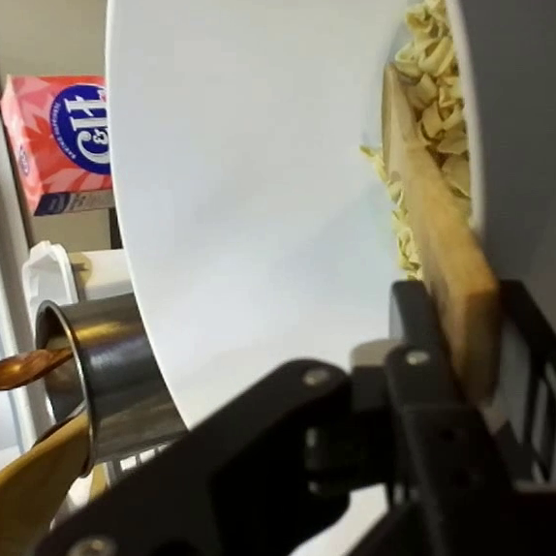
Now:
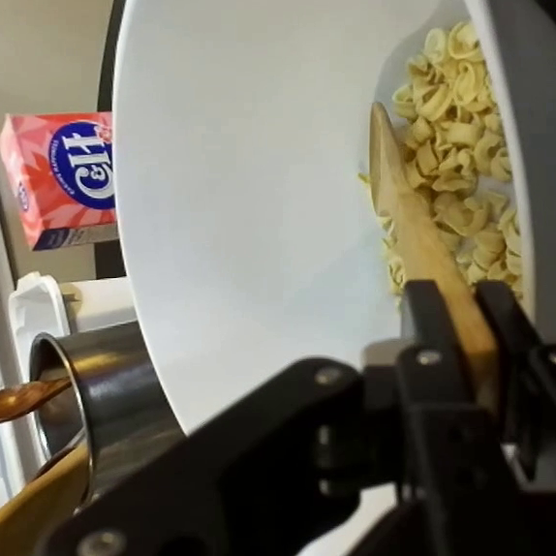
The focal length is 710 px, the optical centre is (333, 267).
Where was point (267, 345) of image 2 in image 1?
[264, 314]
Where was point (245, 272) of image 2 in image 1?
[243, 238]
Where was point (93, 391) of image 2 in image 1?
[94, 361]
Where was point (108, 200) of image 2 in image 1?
[107, 166]
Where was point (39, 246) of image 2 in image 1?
[40, 211]
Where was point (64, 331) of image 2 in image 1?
[72, 300]
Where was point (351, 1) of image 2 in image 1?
out of view
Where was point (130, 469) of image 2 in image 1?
[131, 440]
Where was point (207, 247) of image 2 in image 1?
[203, 211]
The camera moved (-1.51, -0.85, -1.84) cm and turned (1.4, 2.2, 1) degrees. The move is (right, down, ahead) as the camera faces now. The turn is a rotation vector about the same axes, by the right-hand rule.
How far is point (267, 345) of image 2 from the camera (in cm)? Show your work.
Match in image 1: (264, 314)
Lens distortion: small
With the camera's turn undone = (264, 314) rotated by (-1.4, -2.2, -1) degrees = (237, 333)
Disparity in x = 237 - 267 = -30 px
Pixels from centre = 237 - 333 = -96 px
Depth = (focal length * move right - pixels from centre * move ahead) / disparity = (710 * (-1.51) - (-96) * (-1.84)) / (-30) = (-1072.1 - 176.64) / (-30) = -1248.74 / (-30) = 41.6 cm
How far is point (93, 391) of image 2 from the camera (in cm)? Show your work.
Match in image 1: (94, 361)
Lens distortion: small
With the camera's turn undone = (94, 361) rotated by (-1.4, -2.2, -1) degrees = (64, 385)
Disparity in x = 64 - 93 = -29 px
Pixels from centre = 64 - 333 = -269 px
Depth = (focal length * move right - pixels from centre * move ahead) / disparity = (710 * (-1.51) - (-269) * (-1.84)) / (-29) = (-1072.1 - 494.96) / (-29) = -1567.06 / (-29) = 54.0 cm
